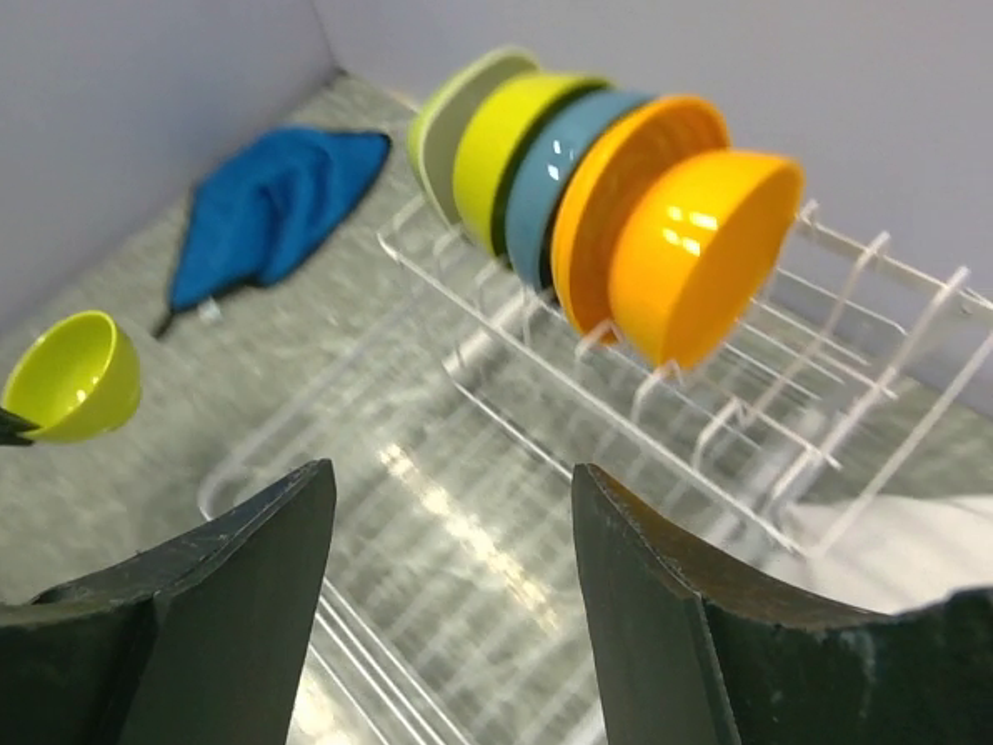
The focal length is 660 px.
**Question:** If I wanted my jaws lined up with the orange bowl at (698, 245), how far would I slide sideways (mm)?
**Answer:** 96 to the right

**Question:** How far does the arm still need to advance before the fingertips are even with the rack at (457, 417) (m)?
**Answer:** 0.282

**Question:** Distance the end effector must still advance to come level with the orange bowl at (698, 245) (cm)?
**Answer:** 13.7

